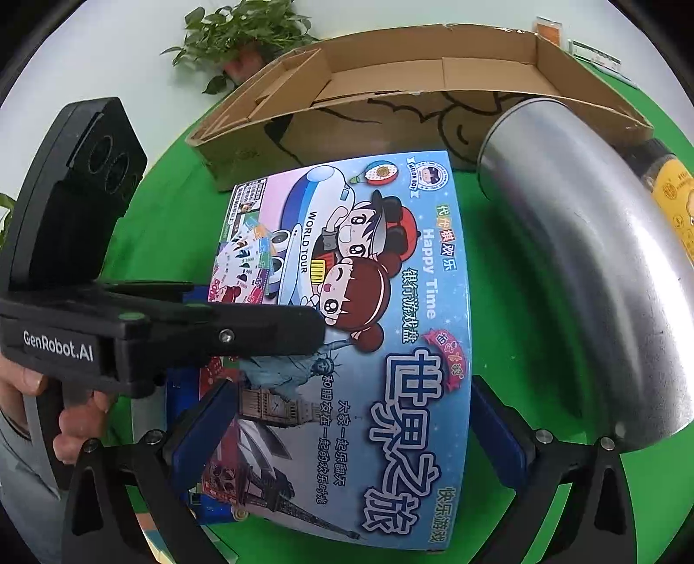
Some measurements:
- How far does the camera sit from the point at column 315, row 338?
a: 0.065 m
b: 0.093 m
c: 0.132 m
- b
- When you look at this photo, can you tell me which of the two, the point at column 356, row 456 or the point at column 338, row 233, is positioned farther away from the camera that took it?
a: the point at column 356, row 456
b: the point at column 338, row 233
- b
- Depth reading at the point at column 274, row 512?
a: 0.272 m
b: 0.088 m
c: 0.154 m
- b
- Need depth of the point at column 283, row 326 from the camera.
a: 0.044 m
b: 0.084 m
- b
